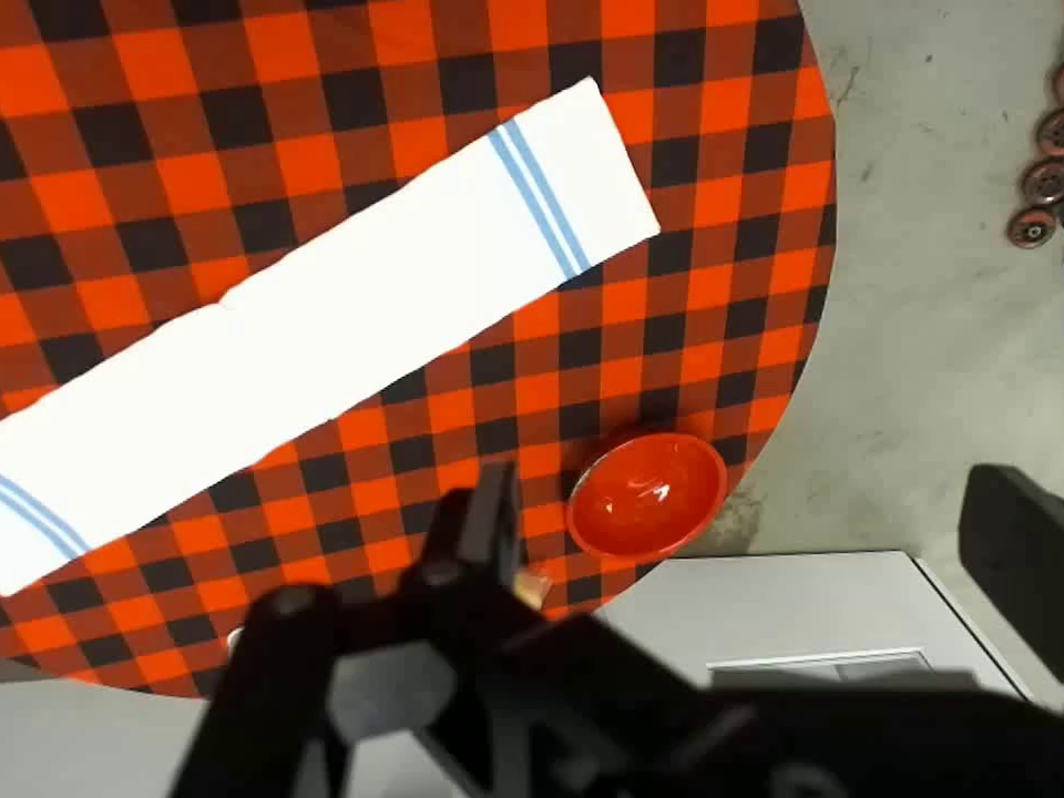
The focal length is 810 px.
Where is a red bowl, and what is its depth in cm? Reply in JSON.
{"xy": [647, 500], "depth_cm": 86.4}
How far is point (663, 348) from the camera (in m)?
0.754
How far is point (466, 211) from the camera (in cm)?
63.1
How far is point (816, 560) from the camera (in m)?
2.173
